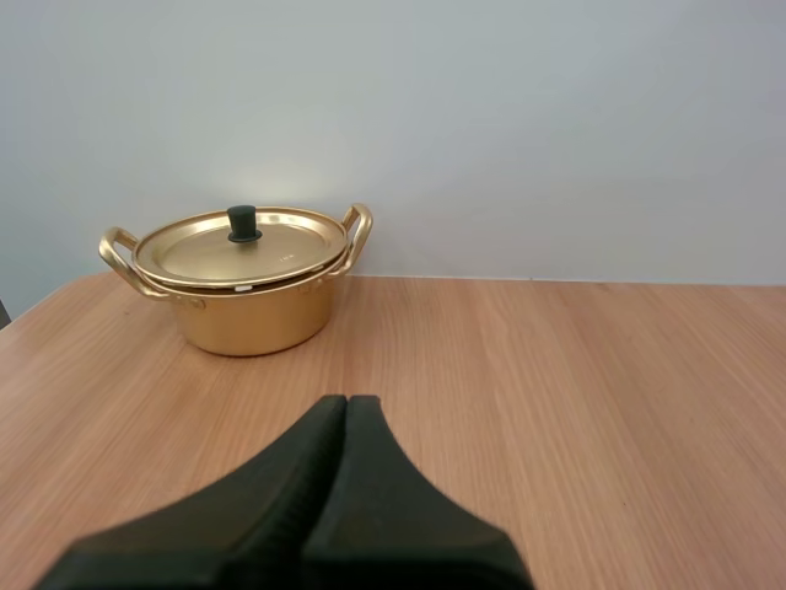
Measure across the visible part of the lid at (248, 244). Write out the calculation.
True size ≈ 16.7 cm
Endpoints: (133, 256), (345, 235)
Size in the image = √((345 − 133)² + (256 − 235)²) = 213 px
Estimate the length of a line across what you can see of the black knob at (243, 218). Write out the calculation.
True size ≈ 3.0 cm
Endpoints: (243, 205), (245, 241)
Size in the image = √((245 − 243)² + (241 − 205)²) = 36 px
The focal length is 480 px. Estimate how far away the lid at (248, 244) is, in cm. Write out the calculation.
Depth = focal length × true size ÷ size in the image = 480 × 16.7 ÷ 213 = 37.6 cm
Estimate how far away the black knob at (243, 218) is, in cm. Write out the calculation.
Depth = focal length × true size ÷ size in the image = 480 × 3.0 ÷ 36 = 40.0 cm
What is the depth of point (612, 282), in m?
0.500
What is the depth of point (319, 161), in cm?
45.4
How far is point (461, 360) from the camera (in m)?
0.379
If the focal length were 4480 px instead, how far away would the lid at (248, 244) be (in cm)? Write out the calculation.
Depth = focal length × true size ÷ size in the image = 4480 × 16.7 ÷ 213 = 351.2 cm
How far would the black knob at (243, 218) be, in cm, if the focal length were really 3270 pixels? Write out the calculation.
Depth = focal length × true size ÷ size in the image = 3270 × 3.0 ÷ 36 = 272.5 cm
